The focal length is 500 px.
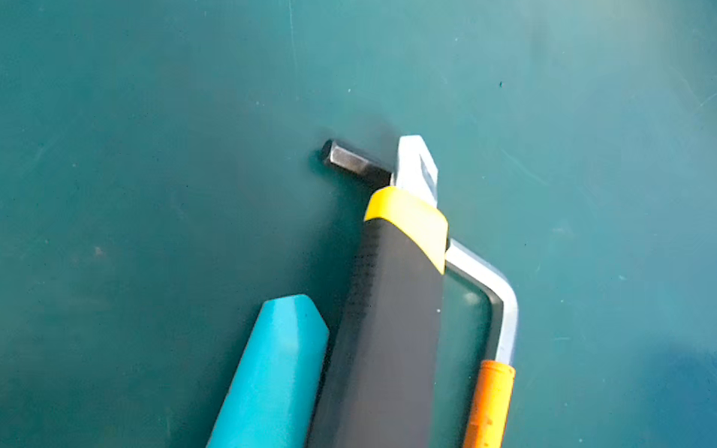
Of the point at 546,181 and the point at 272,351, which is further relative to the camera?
the point at 546,181

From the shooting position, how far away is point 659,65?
0.296 metres

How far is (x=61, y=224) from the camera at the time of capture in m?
0.118

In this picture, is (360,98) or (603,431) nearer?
(360,98)

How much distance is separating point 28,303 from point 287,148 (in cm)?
8.5

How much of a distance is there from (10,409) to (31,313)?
21 millimetres

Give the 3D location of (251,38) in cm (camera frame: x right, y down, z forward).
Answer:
(-3.5, -5.5, 15.8)

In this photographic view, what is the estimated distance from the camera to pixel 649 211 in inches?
10.59

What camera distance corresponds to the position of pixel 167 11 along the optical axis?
5.62 inches

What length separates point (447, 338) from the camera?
0.186m

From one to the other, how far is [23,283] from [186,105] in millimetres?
63

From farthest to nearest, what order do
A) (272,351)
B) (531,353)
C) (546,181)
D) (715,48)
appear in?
1. (715,48)
2. (546,181)
3. (531,353)
4. (272,351)

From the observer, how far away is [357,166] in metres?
0.169

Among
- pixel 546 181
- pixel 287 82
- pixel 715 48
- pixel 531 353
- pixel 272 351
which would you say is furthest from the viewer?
pixel 715 48

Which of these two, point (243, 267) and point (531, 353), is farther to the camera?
point (531, 353)

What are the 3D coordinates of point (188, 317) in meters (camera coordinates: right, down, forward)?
(-0.048, 0.024, 0.133)

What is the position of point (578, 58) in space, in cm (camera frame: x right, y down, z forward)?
(9.9, -7.1, 25.6)

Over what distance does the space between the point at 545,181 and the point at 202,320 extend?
6.23 inches

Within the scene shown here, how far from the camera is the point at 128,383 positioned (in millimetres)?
122

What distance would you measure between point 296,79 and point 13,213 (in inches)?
3.65

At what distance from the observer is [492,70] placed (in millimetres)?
221

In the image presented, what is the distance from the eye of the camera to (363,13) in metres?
0.186

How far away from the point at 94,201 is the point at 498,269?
148 mm
